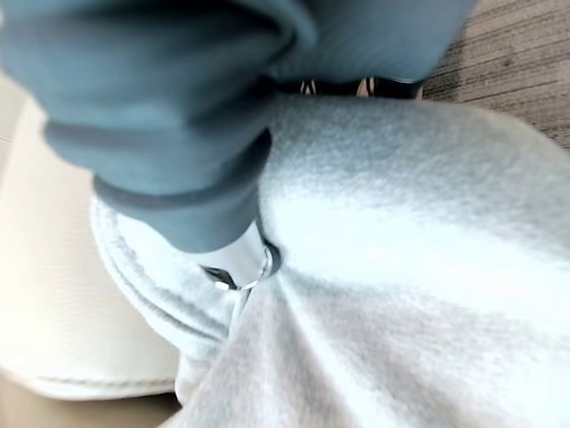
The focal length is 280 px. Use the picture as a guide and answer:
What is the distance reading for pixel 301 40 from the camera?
0.057 metres

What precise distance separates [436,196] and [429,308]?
0.028 metres

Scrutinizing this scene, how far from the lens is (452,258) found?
0.237ft

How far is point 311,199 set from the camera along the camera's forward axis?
73 mm

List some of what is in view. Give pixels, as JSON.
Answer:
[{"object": "cushion", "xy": [401, 268]}]

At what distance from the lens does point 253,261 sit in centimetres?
8.6

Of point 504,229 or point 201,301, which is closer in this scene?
point 504,229

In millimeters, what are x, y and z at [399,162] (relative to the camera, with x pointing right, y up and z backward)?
(30, 16, -67)

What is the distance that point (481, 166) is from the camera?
0.220 ft

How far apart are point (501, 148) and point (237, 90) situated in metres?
0.062

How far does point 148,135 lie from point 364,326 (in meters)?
0.072

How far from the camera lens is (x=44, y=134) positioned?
6.1 centimetres

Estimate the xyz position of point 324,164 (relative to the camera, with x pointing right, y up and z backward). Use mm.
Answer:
(13, 16, -70)

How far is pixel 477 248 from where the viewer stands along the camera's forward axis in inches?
2.89

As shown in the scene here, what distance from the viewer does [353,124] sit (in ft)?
0.230

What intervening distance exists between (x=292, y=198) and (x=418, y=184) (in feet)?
0.100

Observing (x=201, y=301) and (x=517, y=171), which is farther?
(x=201, y=301)
